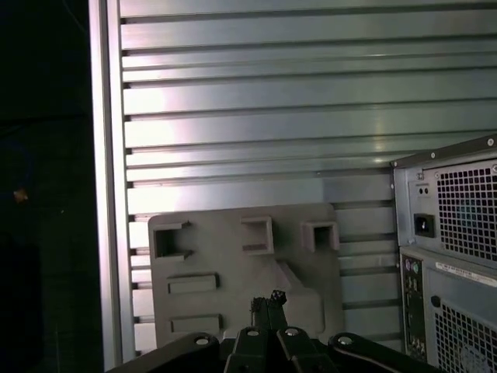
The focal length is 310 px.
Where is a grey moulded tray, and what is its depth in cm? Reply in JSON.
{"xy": [220, 259], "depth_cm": 35.6}
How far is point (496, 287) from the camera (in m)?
0.220
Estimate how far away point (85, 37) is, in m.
1.208
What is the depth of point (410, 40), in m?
0.374
